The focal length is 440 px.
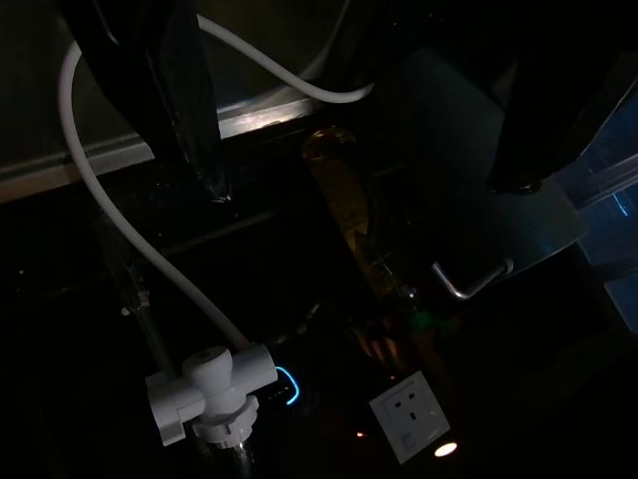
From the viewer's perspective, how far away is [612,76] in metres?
0.067

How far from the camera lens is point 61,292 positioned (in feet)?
1.562

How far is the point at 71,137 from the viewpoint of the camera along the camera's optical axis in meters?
0.399

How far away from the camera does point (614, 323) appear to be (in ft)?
1.829

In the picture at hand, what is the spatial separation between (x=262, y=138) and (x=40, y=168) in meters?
0.223

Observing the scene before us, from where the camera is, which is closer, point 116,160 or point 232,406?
point 232,406

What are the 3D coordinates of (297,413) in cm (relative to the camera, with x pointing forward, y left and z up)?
(49.9, 2.5, -20.0)

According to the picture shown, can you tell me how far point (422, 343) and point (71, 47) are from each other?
1.645ft

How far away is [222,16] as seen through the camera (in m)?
0.454

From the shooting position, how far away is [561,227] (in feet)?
1.341

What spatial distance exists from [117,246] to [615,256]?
0.576m

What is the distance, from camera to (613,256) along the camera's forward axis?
544 millimetres

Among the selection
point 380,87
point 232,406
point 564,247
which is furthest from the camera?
point 380,87

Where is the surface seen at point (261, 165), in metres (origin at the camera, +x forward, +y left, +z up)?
(0.546, 0.072, 0.091)

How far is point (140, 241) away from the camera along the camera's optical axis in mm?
404

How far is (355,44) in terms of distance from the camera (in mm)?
419

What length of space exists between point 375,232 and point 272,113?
0.611 feet

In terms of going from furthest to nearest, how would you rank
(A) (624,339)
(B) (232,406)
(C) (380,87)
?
(A) (624,339) > (C) (380,87) > (B) (232,406)

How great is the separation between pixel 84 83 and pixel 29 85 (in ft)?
0.152

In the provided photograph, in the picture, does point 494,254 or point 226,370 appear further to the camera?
point 494,254

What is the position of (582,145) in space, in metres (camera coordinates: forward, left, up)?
(0.080, -0.048, 0.017)

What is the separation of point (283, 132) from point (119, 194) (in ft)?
0.627
